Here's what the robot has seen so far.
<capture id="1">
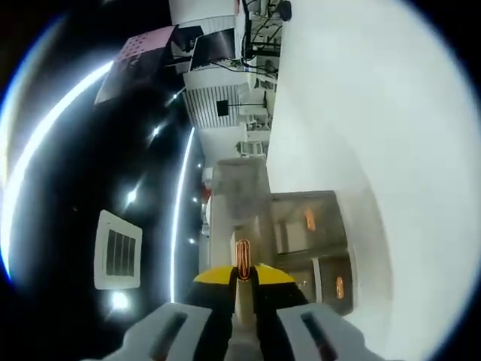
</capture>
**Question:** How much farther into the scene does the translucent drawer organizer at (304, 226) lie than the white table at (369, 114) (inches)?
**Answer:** 3 inches.

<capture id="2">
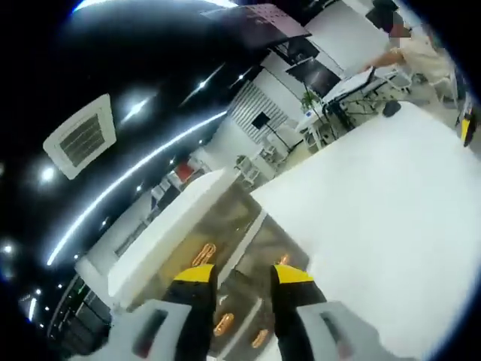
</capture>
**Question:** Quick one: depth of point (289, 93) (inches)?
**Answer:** 153 inches.

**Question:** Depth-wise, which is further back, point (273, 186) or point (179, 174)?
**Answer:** Point (179, 174).

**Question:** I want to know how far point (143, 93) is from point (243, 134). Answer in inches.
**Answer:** 148 inches.

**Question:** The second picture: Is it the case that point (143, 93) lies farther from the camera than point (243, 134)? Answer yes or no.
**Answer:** No.

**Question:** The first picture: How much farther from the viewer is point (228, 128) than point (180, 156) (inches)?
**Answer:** 30 inches.

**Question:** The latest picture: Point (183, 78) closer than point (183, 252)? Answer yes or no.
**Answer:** No.

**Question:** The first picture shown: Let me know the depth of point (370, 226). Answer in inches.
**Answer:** 6 inches.

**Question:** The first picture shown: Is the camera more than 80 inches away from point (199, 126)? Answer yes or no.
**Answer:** Yes.

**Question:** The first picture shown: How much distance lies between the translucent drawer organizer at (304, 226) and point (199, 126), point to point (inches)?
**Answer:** 221 inches.

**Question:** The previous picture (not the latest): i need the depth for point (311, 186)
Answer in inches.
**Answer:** 15 inches.

